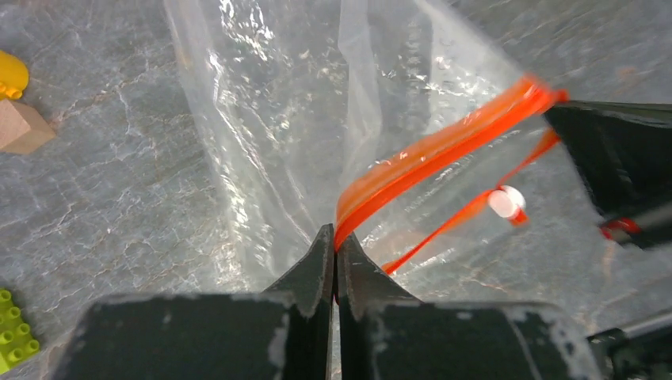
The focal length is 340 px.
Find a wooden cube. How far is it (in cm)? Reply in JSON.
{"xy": [26, 131], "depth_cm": 26.9}
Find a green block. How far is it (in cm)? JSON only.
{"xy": [20, 346], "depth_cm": 27.7}
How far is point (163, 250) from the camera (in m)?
0.31
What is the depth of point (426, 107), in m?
0.34
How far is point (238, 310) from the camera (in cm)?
3.4
